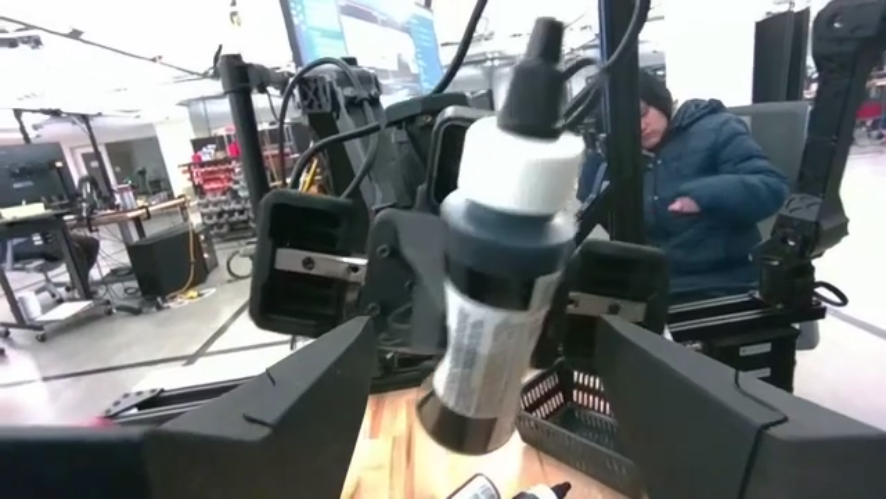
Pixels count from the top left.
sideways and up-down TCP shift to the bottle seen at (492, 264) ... right 0mm and up 19mm
